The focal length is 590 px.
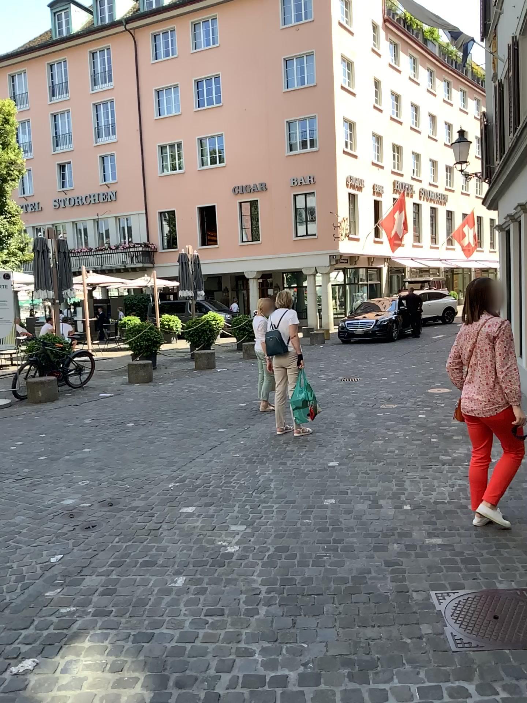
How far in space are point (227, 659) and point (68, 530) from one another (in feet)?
6.57

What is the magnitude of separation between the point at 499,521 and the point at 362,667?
1687mm

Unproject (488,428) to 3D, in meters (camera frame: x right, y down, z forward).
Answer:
(1.43, 0.50, 3.73)

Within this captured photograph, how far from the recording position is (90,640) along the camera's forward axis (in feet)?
9.12

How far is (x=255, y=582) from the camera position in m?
3.24

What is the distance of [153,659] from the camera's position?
103 inches

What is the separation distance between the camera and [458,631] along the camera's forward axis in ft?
8.69

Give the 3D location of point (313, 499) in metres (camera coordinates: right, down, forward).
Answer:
(0.37, 1.15, 4.50)

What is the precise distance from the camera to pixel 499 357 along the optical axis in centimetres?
356

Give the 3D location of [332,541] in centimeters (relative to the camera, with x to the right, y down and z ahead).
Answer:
(43, 122, 372)

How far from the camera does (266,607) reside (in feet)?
9.75

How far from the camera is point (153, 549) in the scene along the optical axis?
375 centimetres

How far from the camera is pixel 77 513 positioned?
4.48 meters

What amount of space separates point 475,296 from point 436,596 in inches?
69.0

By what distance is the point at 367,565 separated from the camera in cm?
335
